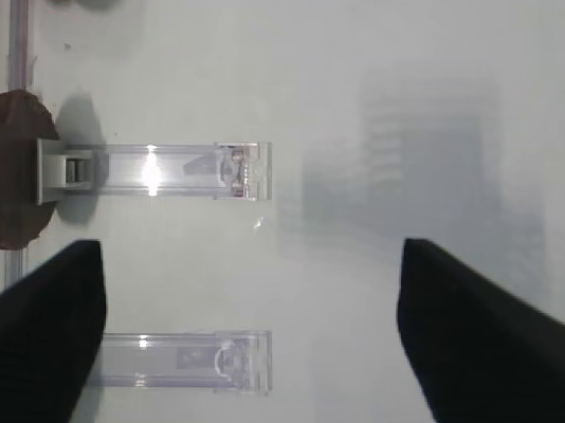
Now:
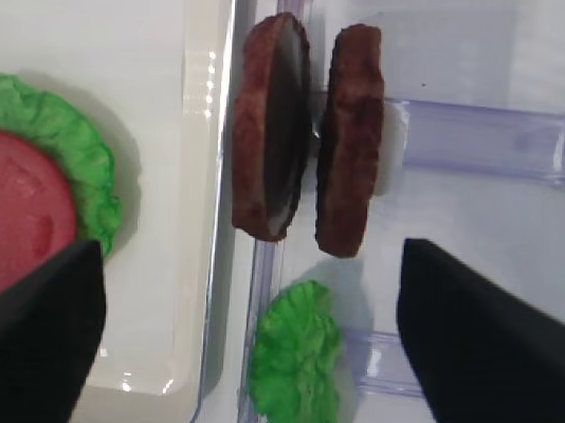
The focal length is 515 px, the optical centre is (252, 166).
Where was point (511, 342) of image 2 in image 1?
on the gripper
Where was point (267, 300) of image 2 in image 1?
hidden
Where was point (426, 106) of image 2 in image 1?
[120, 149]
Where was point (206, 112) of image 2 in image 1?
out of view
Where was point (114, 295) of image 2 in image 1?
out of view
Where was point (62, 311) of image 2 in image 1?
on the gripper
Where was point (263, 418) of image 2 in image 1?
hidden
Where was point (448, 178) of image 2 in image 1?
[143, 200]
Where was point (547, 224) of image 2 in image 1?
[220, 229]
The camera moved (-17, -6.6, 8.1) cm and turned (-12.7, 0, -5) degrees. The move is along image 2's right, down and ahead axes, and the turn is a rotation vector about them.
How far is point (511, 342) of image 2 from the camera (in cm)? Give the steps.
Match in image 1: it moves with the camera, so can't triangulate
Estimated depth ≈ 7.6 cm
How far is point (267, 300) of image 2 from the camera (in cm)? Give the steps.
Match in image 1: hidden, so can't triangulate
Estimated depth ≈ 27.9 cm
